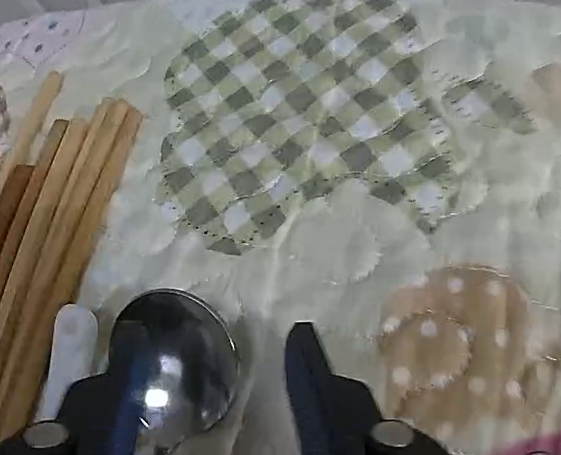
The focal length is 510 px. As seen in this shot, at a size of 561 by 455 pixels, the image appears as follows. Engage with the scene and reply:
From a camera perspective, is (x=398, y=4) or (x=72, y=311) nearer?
(x=72, y=311)

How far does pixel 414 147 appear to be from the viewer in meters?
0.153

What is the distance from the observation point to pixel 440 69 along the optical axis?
0.530 ft

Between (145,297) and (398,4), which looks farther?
(398,4)

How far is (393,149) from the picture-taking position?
6.06 inches

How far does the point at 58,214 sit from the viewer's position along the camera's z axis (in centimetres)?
16.6

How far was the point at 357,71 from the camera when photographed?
168 millimetres

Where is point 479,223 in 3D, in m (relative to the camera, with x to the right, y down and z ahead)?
(0.058, -0.001, 0.139)

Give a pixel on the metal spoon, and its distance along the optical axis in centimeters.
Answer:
(182, 368), 12.1 centimeters

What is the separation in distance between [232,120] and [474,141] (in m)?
0.081

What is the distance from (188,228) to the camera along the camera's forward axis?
158mm

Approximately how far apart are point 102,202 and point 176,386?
0.075 m

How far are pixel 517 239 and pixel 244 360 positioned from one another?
85 mm

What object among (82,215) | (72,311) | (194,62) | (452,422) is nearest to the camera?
(452,422)

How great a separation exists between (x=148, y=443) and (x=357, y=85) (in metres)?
0.131

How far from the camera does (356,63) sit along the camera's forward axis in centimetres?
16.9

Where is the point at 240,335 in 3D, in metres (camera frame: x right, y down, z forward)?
(-0.011, 0.030, 0.141)

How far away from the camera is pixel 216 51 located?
18.7 centimetres
